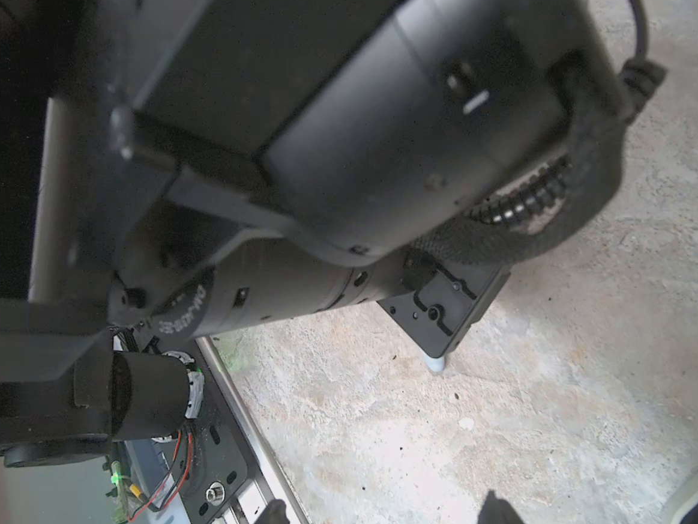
What distance is there between the surface at (494, 379) and the surface at (676, 329)?
a) 5.9 cm
b) 16.7 cm
c) 3.5 cm
d) 10.0 cm
d
Give the depth of the surface at (689, 432) relative to the camera.
a) 18.1 cm
b) 39.5 cm
a
The surface at (350, 353) — depth?
a) 49.5 cm
b) 82.7 cm
c) 17.8 cm
d) 29.7 cm
d
